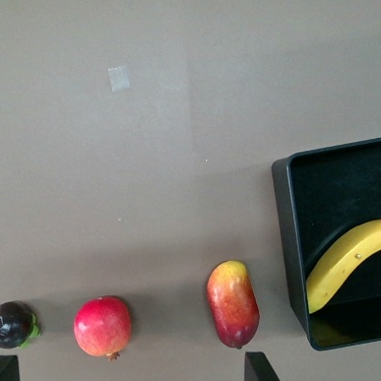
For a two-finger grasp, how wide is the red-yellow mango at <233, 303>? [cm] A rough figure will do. Close to 6 cm.
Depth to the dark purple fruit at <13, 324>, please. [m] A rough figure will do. 0.52 m or so.
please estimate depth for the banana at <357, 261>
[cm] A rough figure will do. I'd say 50 cm.
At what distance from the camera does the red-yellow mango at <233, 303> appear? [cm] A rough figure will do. Maybe 51 cm.
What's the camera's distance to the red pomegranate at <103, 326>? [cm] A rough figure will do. 50 cm or so.
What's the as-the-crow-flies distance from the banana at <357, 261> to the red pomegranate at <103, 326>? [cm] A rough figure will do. It comes to 35 cm.
